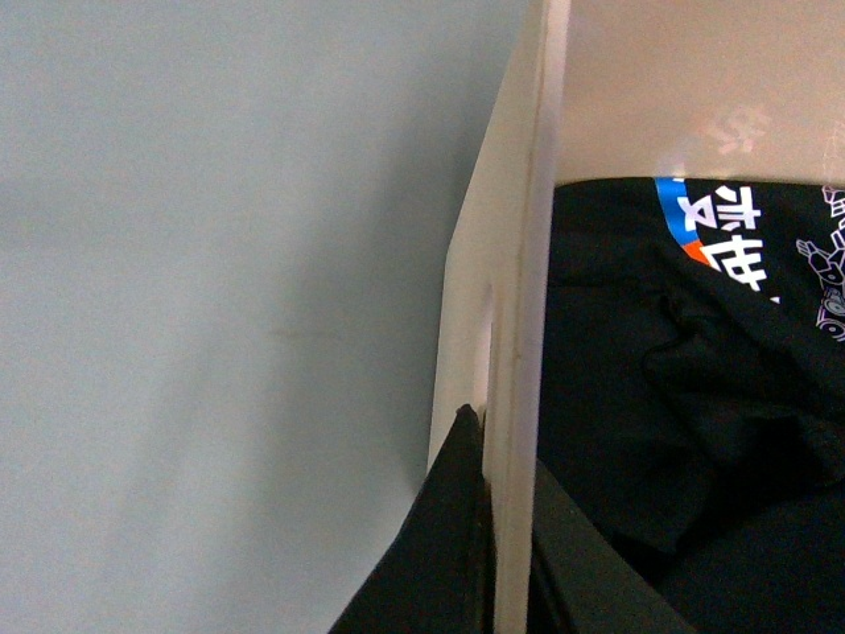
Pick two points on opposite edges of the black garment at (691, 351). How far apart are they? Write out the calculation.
Real size ≈ 18.0 cm
Edges: (691, 181), (691, 551)
Size in pixels = 551 − 181 = 370 px
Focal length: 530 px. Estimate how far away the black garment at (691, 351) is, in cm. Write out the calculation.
Depth = focal length × real size / size in pixels = 530 × 18.0 / 370 = 25.8 cm
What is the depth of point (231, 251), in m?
0.330
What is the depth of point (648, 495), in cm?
24.8
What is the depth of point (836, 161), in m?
0.245
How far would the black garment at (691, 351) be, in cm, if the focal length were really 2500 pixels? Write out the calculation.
Depth = focal length × real size / size in pixels = 2500 × 18.0 / 370 = 121.6 cm
